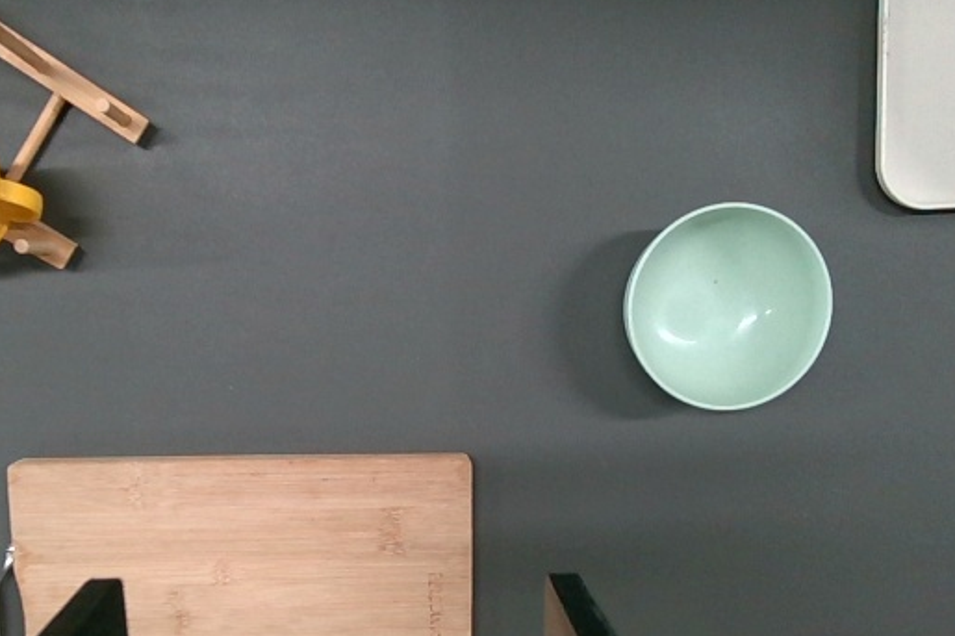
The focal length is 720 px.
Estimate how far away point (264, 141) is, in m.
0.498
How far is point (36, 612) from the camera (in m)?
0.519
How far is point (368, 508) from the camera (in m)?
0.514
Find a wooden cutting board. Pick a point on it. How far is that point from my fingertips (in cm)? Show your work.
Where the fingertips would meet: at (338, 622), depth ≈ 16.4 cm
Wooden cutting board: at (297, 588), depth ≈ 51.9 cm
Forward = object depth - fingertip depth = 51.9 - 16.4 = 35.5 cm
Right of the fingertips ≈ -5.2 cm
Down from the fingertips ≈ 11.0 cm
Total distance = √(forward² + right² + down²) = √(35.5² + (-5.2)² + 11.0²) = 37.5 cm
